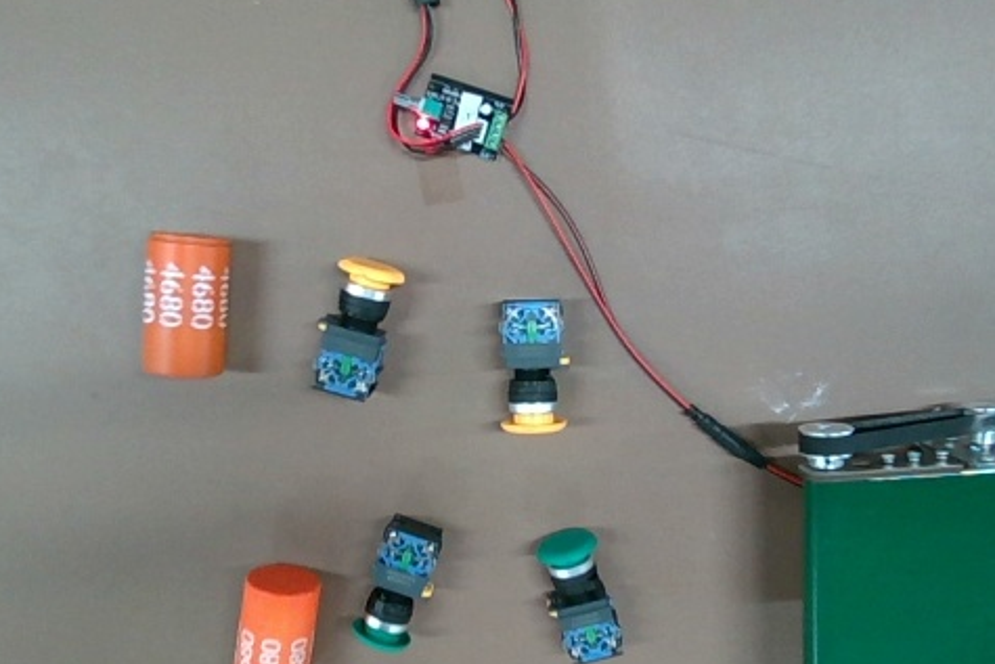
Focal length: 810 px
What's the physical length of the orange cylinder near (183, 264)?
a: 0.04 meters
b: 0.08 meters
b
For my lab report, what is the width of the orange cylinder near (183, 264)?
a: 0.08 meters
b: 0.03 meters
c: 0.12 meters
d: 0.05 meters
d
